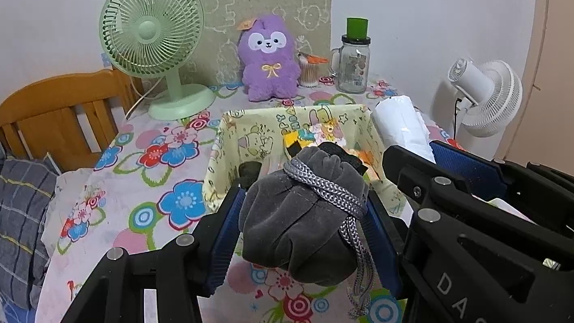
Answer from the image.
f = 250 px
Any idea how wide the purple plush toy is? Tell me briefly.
Best guess: 12 cm.
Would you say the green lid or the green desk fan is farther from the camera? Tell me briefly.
The more distant is the green lid.
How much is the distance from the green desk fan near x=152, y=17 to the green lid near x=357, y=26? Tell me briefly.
That's roughly 44 cm.
